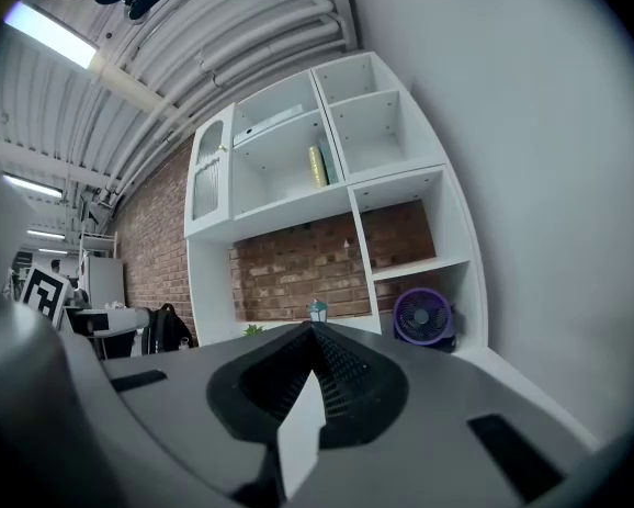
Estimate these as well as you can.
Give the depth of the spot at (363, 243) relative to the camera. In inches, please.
16.5 inches
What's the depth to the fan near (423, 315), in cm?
38.3 centimetres
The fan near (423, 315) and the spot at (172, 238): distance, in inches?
68.8 inches
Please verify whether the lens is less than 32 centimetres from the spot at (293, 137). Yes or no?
no
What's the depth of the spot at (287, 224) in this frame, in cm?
71.7 centimetres
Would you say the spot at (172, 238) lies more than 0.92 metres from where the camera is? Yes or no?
yes
